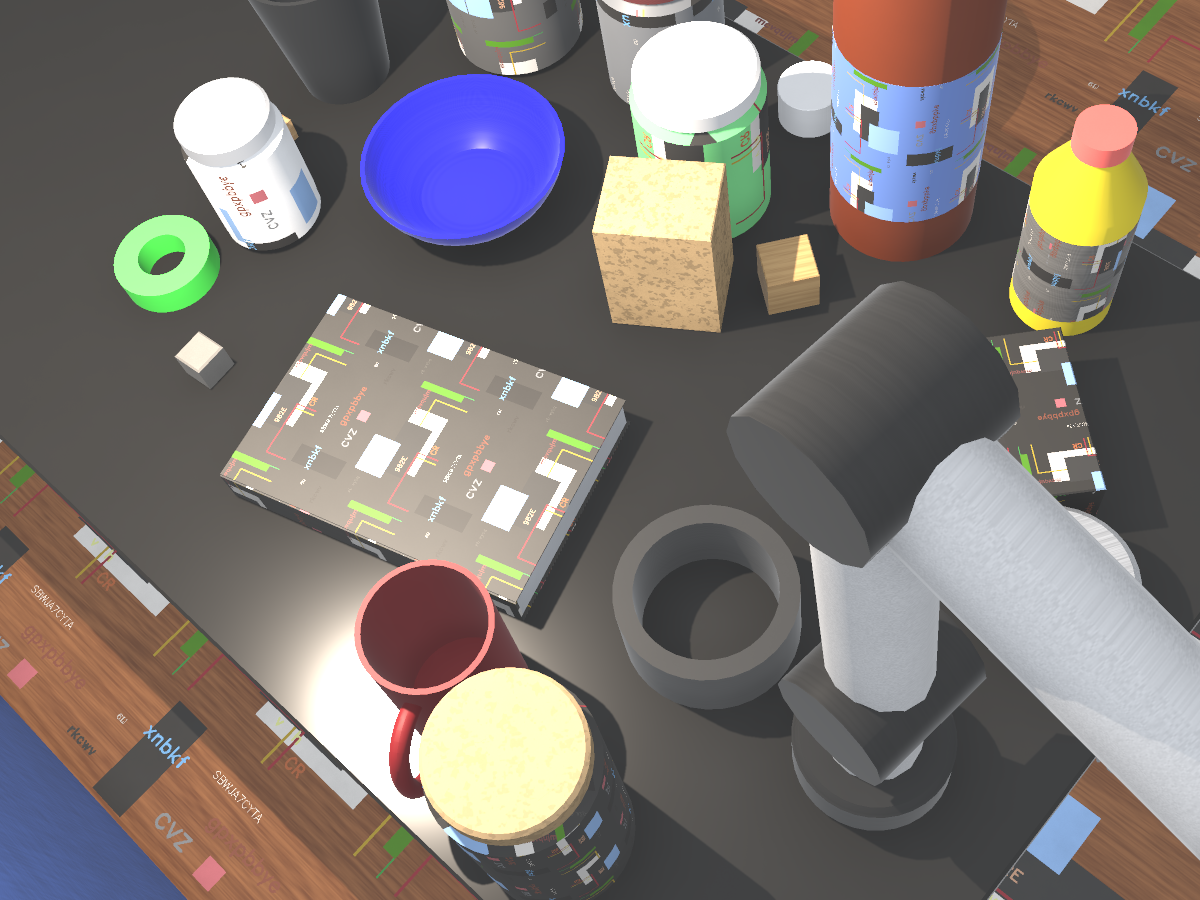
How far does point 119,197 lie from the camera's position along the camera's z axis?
97.2 centimetres

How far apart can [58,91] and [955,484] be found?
83.0 centimetres

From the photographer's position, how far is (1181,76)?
5.894 ft

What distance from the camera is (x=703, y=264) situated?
796mm

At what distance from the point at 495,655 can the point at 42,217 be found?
512 millimetres

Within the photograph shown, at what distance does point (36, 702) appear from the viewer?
5.249ft

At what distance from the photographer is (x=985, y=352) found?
0.421 metres

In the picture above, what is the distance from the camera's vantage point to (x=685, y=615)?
2.546 feet

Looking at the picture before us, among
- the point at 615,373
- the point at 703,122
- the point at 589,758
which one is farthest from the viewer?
the point at 615,373

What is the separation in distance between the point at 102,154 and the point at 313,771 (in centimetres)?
76.4

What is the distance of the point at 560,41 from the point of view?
0.958 metres

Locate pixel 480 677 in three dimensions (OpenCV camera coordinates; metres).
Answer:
(-0.052, 0.099, 0.614)

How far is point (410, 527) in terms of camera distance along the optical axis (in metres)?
0.794

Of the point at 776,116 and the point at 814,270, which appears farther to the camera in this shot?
the point at 776,116

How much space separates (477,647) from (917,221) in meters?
0.354

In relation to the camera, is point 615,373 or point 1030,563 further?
point 615,373

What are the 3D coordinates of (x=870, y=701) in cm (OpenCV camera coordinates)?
(11.2, 10.4, 58.6)
